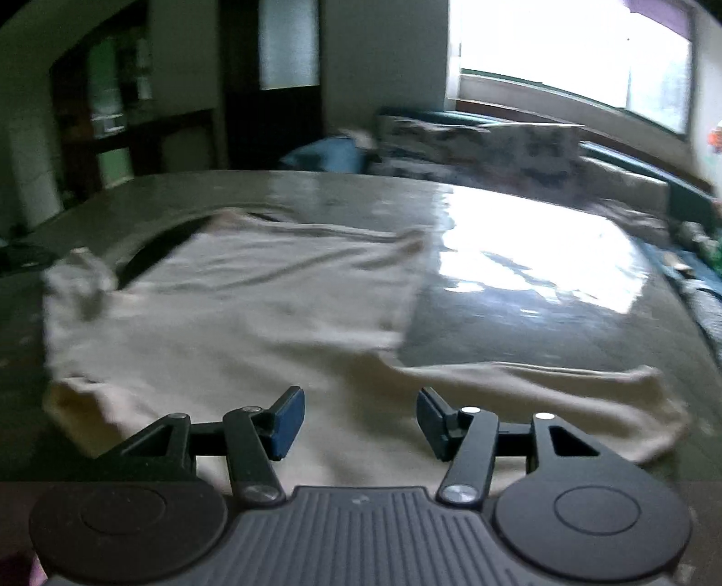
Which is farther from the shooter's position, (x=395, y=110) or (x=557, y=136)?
(x=395, y=110)

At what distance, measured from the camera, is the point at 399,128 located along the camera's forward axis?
1.672 m

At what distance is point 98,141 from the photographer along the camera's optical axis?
183.1cm

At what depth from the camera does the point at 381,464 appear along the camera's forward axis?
15.5 centimetres

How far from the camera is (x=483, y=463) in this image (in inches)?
2.48

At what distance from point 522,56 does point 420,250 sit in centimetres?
259.6

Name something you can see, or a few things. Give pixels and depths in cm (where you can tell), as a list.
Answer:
- bright window (565, 52)
- cream T-shirt (251, 307): 26.3 cm

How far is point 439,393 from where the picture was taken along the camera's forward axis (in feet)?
0.605

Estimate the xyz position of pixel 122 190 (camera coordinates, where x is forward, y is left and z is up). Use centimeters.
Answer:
(65.6, 58.7, 26.3)

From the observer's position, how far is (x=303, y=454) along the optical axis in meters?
0.155

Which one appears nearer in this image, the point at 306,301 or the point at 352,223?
the point at 306,301

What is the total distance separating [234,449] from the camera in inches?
2.75

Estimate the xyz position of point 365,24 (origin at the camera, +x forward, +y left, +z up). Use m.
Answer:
(1.557, -0.026, 1.611)

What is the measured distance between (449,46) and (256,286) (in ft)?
6.427

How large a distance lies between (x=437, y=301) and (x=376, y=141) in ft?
5.530

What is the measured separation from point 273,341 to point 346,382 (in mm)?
66

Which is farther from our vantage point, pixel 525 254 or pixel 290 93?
pixel 290 93

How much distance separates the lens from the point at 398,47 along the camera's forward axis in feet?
5.245
